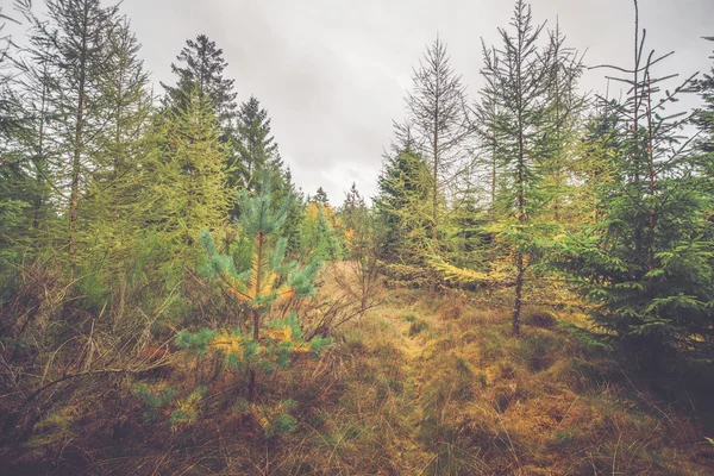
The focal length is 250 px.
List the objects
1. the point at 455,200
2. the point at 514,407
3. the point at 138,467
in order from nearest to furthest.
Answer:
the point at 138,467 < the point at 514,407 < the point at 455,200

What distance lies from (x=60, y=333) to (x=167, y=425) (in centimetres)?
216

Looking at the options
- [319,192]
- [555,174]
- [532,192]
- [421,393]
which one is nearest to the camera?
[421,393]

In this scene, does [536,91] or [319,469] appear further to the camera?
[536,91]

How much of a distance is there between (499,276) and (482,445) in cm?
350

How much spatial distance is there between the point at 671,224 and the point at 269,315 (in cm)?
680

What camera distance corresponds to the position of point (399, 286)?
12219 millimetres

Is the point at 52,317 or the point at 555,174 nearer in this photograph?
the point at 52,317

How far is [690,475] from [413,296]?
810 cm

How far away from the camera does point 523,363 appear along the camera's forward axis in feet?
15.1

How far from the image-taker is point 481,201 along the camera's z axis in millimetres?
8195

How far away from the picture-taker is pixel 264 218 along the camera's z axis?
2896 millimetres

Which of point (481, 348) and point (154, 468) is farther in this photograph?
point (481, 348)

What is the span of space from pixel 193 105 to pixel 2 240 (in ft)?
21.8

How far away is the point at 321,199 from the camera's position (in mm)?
45625

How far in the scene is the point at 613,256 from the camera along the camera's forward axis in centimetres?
383

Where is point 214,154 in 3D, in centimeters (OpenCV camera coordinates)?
(-534, -315, 945)

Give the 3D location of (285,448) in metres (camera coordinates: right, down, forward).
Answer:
(-0.81, 2.38, 2.85)

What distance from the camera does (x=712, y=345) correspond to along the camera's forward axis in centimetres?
318

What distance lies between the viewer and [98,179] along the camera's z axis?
6371 millimetres

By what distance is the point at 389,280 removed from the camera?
36.1 ft

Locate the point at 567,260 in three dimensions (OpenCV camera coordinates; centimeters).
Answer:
(366, 38, 438)

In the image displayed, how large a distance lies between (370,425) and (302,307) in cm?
369
